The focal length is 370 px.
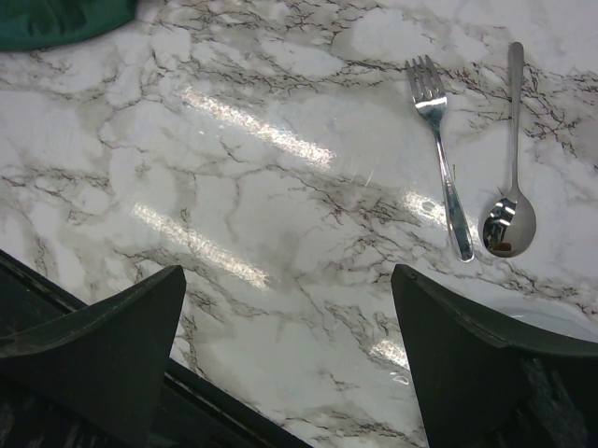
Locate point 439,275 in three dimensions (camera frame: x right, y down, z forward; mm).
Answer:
(109, 39, 288)

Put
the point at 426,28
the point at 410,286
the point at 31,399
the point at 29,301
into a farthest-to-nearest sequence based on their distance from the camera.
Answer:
1. the point at 29,301
2. the point at 426,28
3. the point at 410,286
4. the point at 31,399

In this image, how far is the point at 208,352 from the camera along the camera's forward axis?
0.326 meters

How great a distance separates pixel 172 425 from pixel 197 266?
0.486 feet

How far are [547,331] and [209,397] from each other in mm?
308

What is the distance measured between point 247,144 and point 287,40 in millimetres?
95

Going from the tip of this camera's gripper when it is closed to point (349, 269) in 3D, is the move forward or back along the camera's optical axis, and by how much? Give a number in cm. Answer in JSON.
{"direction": "forward", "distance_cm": 15.3}

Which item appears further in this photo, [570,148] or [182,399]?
[182,399]

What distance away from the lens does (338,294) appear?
304mm

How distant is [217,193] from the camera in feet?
1.066

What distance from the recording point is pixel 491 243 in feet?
0.918

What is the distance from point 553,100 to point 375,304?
0.207m

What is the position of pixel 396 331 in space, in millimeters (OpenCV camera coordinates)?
(76, 85, 294)

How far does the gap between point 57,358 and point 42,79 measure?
0.397m

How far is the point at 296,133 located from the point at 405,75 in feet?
0.328

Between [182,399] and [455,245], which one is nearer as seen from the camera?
[455,245]

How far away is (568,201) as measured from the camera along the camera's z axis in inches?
10.66

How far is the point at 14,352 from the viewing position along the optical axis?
0.220ft

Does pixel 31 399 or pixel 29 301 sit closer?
pixel 31 399

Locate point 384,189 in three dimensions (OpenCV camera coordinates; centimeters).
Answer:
(6.7, -2.9, 29.7)

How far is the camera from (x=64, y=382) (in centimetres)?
7.5

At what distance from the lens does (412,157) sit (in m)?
0.293

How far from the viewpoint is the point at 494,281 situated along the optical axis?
0.919 feet

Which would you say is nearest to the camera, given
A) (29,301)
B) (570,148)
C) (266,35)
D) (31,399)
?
(31,399)

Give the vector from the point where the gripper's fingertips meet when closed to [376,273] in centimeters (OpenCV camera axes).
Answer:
(6.6, 1.9, 14.9)

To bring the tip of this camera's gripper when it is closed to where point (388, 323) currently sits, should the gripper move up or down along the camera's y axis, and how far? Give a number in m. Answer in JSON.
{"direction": "down", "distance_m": 0.059}

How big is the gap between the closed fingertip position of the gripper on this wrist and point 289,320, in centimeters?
17.3
